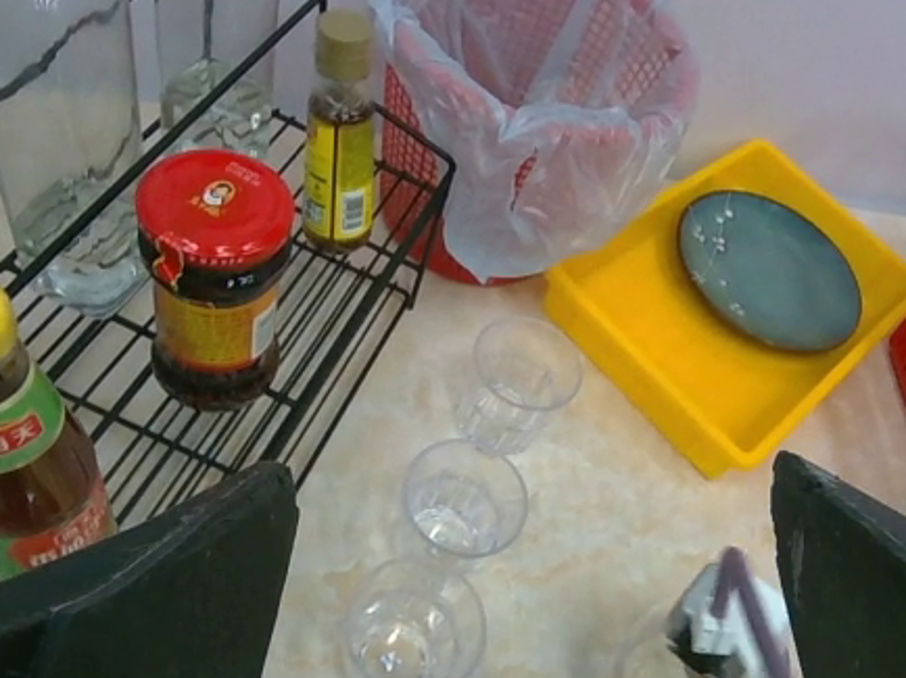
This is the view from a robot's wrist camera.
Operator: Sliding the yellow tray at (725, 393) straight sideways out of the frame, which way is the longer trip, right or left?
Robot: left
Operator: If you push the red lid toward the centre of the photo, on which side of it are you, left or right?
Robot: left
